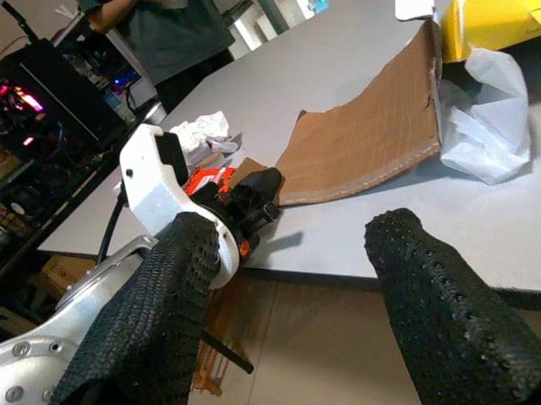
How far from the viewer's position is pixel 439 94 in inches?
8.38

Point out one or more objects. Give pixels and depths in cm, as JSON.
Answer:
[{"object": "person", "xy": [161, 34], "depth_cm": 103.1}]

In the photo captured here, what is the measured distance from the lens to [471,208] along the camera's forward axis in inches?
6.83

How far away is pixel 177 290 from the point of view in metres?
0.067

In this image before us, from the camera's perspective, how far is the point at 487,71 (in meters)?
0.167

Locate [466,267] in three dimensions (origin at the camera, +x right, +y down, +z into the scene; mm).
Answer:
(40, 15, 69)

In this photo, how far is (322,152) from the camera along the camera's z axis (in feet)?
0.975

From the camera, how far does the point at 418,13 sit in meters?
0.195

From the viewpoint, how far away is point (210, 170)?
1.270ft

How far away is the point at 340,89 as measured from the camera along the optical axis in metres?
0.374

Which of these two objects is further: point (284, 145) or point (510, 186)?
point (284, 145)

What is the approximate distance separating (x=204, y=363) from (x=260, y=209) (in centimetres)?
88.9

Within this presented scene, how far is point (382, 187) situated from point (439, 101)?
0.062 metres

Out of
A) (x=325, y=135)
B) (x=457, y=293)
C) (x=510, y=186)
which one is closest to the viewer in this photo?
(x=457, y=293)

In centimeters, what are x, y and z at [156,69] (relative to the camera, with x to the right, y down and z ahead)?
(-35.4, -40.3, 107.7)

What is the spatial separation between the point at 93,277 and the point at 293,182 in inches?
6.48

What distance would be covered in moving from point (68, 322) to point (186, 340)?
5.46 inches

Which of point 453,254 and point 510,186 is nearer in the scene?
point 453,254
